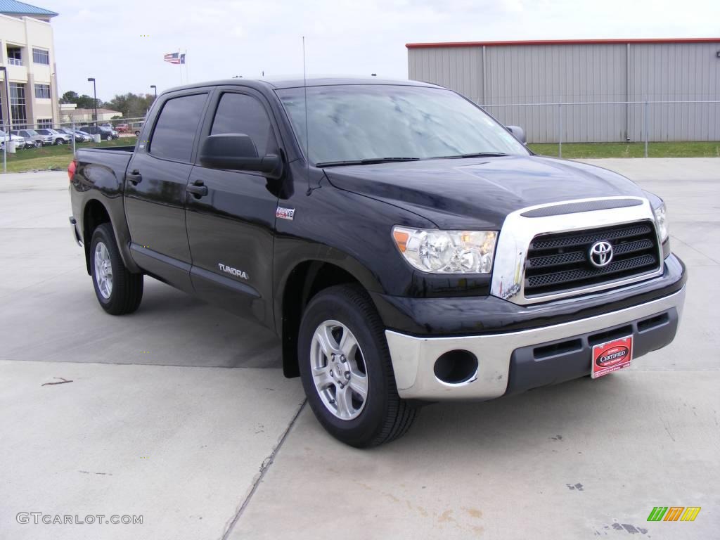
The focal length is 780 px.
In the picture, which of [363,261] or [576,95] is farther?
[576,95]

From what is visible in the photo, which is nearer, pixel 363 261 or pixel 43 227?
pixel 363 261

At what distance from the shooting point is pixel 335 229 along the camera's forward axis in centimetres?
372

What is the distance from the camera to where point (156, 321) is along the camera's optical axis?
6.38 m

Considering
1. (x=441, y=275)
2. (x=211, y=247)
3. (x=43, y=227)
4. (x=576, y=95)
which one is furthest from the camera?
(x=576, y=95)

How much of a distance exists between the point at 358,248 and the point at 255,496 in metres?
1.18

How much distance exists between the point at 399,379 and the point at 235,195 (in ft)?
5.52

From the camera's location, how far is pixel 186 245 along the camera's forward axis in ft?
16.8

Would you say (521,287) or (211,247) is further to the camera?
(211,247)

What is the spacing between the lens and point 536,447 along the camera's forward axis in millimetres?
3828

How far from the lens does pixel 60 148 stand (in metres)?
45.9

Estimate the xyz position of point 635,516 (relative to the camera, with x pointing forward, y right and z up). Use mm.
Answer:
(3154, 1109, -993)

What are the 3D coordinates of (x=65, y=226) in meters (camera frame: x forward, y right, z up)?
(11.62, -4.38, 0.64)

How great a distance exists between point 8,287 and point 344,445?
5.12m

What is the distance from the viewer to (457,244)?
3379 mm

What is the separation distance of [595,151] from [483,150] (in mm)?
24381

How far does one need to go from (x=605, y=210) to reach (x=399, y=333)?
1150 mm

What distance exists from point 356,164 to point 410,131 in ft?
2.02

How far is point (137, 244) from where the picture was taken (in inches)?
230

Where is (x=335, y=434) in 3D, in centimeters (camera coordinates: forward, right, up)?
(392, -12, -83)

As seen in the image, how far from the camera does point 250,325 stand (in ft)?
20.4

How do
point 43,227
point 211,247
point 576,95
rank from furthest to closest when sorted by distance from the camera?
point 576,95 → point 43,227 → point 211,247

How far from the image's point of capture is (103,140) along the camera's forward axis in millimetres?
48500
